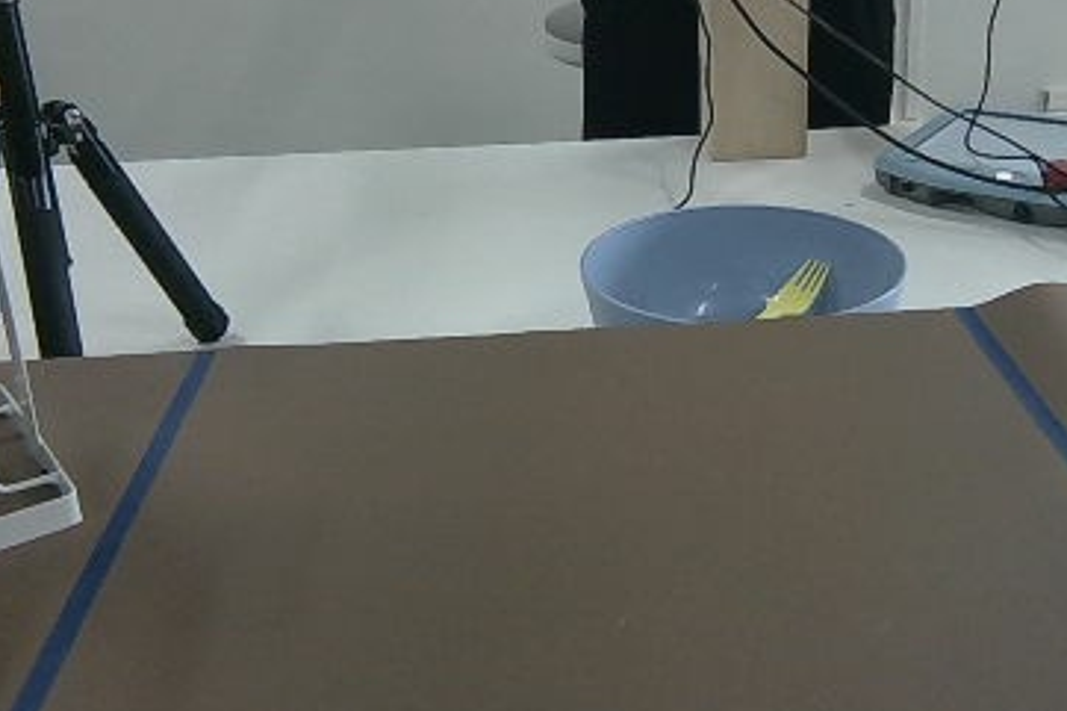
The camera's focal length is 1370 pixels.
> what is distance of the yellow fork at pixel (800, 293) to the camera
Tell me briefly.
Depth: 876 mm.
